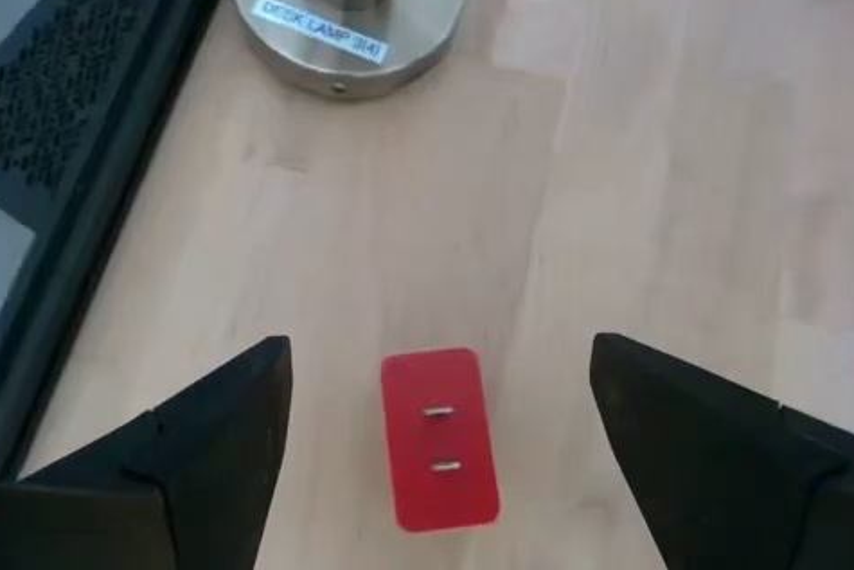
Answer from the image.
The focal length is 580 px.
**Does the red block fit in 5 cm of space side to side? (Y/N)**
Y.

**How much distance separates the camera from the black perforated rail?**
56.0 cm.

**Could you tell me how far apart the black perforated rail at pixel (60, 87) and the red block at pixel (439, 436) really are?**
56.5 cm.

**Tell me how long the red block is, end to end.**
4.4 cm.

